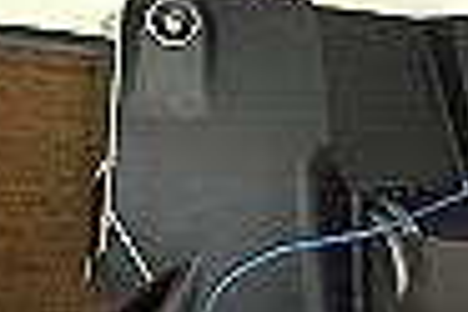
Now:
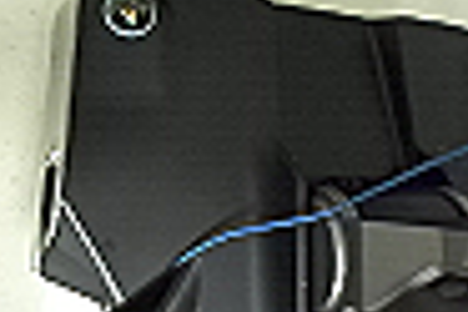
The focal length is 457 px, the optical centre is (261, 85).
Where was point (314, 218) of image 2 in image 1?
[371, 234]
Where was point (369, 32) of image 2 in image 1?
[421, 33]
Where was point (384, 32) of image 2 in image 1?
[438, 33]
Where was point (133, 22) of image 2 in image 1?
[177, 31]
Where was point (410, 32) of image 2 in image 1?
[465, 33]
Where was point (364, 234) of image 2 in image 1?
[427, 249]
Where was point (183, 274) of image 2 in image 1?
on the gripper
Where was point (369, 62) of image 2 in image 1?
[422, 65]
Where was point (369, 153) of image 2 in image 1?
[426, 162]
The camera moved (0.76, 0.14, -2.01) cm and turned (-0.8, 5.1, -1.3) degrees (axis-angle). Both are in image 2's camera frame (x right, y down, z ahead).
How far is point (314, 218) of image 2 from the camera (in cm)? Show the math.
Same point in image 1: (371, 234)
Lens distortion: small
Corrected for the turn = (371, 234) rotated by (0.8, -5.1, 1.3) degrees = (325, 226)
Parallax in x = 325 − 314 = 11 px
Pixels from centre = 325 − 261 = 64 px
Depth = (focal length × move right − pixels from centre × move ahead) / parallax = (457 × 0.76 − 64 × (-2.01)) / 11 = (347.32 − (-128.64)) / 11 = 475.96 / 11 = 43.3 cm
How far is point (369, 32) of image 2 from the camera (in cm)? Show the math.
Same point in image 1: (421, 33)
Lens distortion: small
Corrected for the turn = (421, 33) rotated by (0.8, -5.1, 1.3) degrees = (378, 31)
Parallax in x = 378 − 369 = 9 px, too small to triangulate
Depth by eye ≈ 68.3 cm
